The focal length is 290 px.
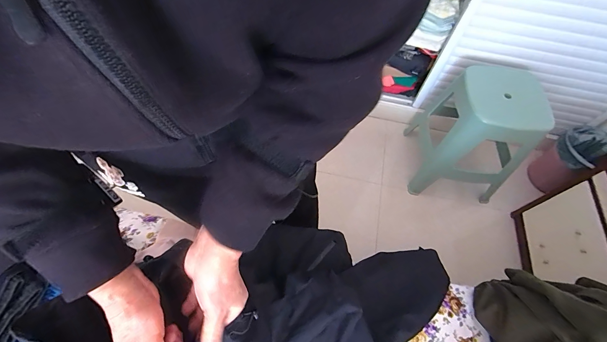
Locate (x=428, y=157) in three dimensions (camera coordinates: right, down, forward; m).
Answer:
(0.532, -0.056, 1.240)

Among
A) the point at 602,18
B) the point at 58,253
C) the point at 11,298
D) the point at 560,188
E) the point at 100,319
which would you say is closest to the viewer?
the point at 58,253

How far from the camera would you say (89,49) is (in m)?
0.119

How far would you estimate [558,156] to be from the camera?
3.698 ft

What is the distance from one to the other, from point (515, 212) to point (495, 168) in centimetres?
19.9

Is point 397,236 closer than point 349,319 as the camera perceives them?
No

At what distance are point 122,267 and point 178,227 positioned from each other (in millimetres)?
399

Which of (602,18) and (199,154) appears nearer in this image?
(199,154)

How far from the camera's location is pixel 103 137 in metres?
0.177

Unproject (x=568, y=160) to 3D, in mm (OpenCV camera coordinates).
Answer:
(1021, -41, 1126)

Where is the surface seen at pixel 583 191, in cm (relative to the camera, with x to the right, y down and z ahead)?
(88.1, 6.6, 91.7)

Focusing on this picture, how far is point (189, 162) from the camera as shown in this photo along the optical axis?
1.217 feet

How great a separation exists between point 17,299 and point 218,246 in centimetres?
44.8

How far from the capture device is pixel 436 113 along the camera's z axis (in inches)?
50.13

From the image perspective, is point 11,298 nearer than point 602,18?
Yes

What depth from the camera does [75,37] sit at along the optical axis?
4.47 inches

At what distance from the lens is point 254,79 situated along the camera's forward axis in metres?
0.203

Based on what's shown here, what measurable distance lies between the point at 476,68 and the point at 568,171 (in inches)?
20.00

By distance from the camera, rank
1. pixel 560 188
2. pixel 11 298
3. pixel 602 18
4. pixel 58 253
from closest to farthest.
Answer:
pixel 58 253 → pixel 11 298 → pixel 602 18 → pixel 560 188

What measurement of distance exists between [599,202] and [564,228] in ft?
0.499

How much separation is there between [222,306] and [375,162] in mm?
1176

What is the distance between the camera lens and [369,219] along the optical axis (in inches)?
50.68

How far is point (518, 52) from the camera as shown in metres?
1.034
